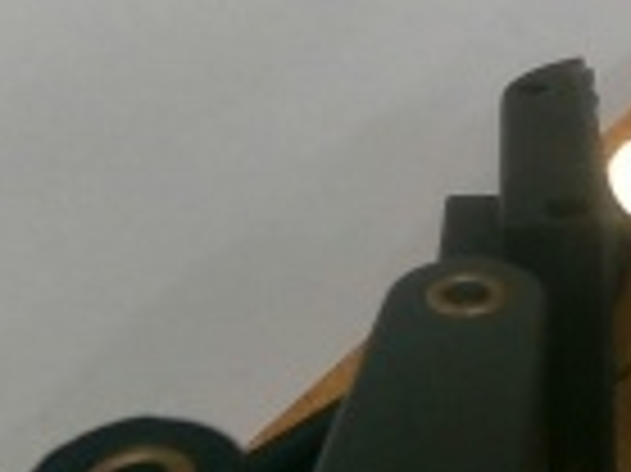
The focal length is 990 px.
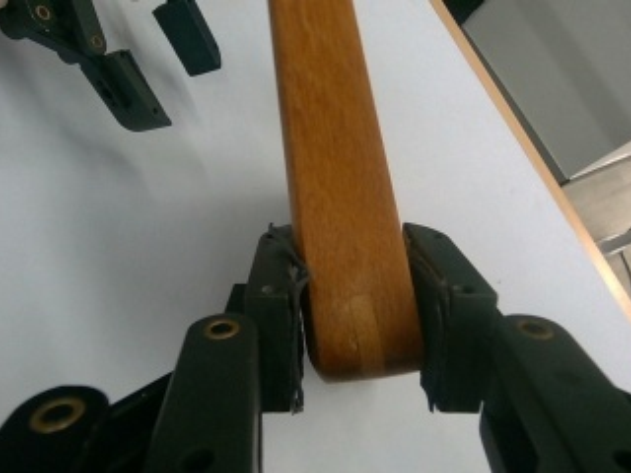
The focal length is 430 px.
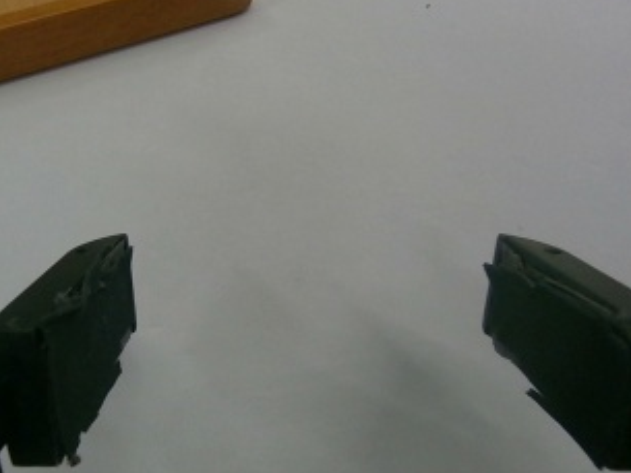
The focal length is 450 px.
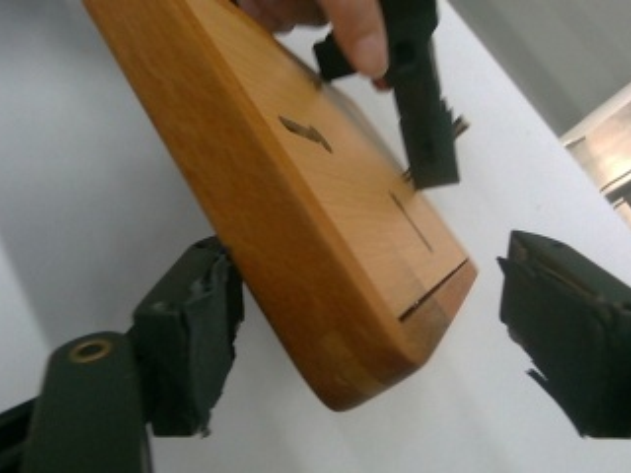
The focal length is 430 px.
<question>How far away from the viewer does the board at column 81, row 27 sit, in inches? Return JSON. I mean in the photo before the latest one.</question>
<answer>{"result_in": 6.2}</answer>
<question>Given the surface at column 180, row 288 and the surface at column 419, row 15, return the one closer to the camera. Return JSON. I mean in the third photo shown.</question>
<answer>{"result": "surface at column 180, row 288"}</answer>
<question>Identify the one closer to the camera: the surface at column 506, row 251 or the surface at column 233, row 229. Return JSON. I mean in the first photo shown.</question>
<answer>{"result": "surface at column 506, row 251"}</answer>
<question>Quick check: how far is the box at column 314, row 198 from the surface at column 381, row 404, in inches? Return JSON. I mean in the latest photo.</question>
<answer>{"result_in": 5.1}</answer>
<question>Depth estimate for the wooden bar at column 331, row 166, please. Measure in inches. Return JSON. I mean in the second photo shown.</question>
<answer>{"result_in": 3.7}</answer>
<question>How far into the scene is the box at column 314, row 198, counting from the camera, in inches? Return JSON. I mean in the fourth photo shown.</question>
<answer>{"result_in": 3.2}</answer>
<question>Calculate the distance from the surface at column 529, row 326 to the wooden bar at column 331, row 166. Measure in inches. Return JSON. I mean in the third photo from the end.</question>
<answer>{"result_in": 2.0}</answer>
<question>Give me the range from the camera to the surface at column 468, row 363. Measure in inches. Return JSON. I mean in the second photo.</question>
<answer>{"result_in": 3.1}</answer>
